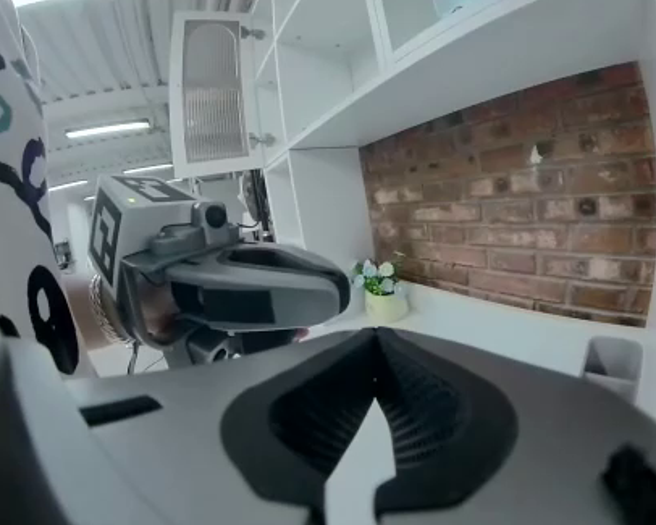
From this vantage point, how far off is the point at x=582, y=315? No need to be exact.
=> Close to 0.34 metres.
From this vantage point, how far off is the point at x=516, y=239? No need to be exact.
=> Close to 0.43 metres.
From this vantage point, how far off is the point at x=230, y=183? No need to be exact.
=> Close to 2.71 metres.
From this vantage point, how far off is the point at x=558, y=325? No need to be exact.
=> Close to 0.34 metres.
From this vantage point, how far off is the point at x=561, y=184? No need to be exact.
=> Close to 0.31 metres.
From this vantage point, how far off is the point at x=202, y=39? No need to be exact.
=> Close to 0.65 metres.
